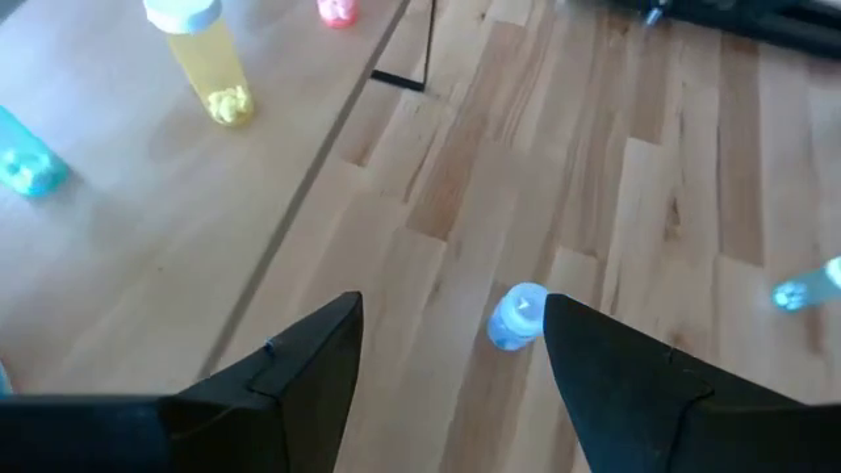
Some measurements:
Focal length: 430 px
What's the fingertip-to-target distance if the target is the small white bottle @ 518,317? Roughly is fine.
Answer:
~7 inches.
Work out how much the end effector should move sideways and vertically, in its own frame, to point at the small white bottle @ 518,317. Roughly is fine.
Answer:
Right by 2 inches / down by 3 inches.
